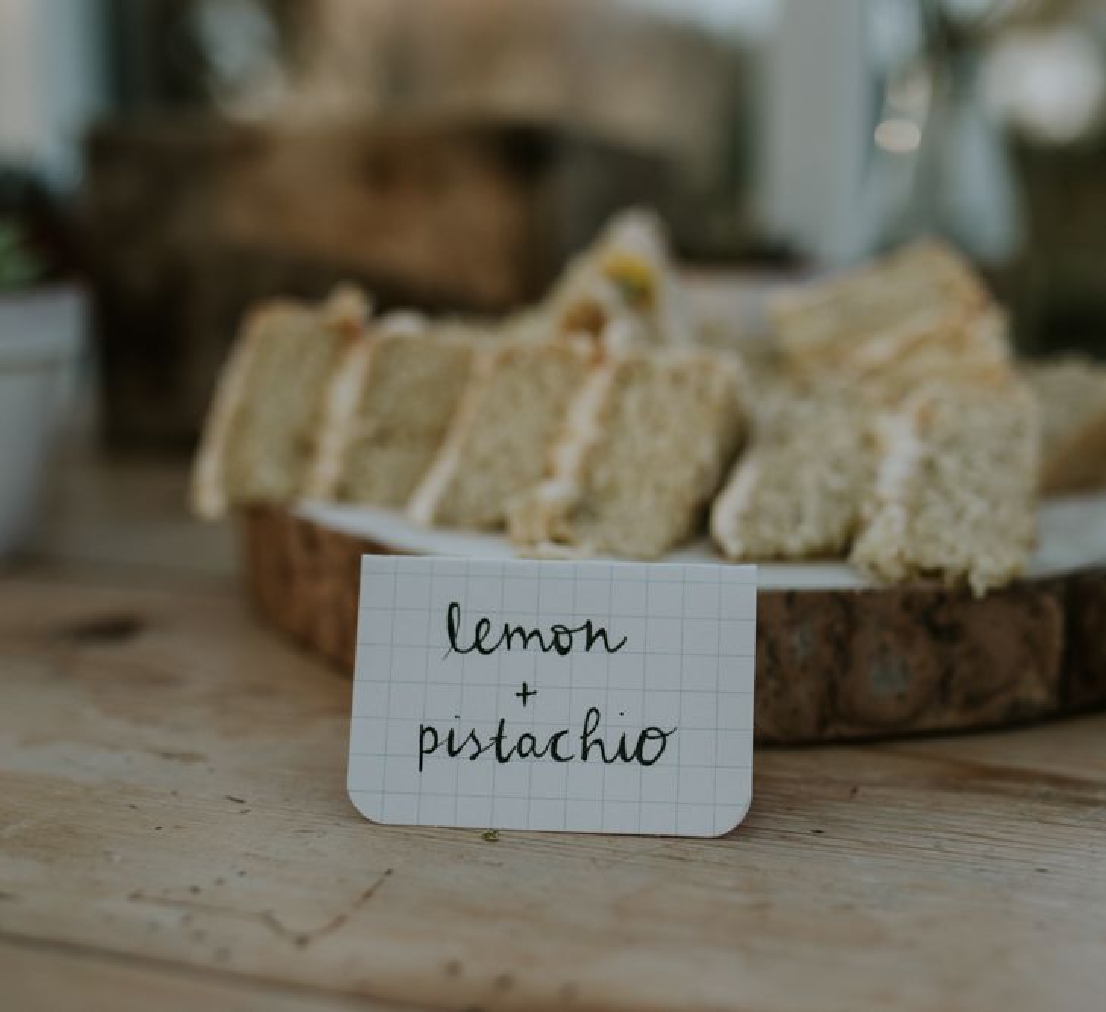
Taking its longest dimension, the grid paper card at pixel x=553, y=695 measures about 0.09m.
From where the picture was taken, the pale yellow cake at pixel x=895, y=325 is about 0.59m away.
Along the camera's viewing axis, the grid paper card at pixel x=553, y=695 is 0.40m out.
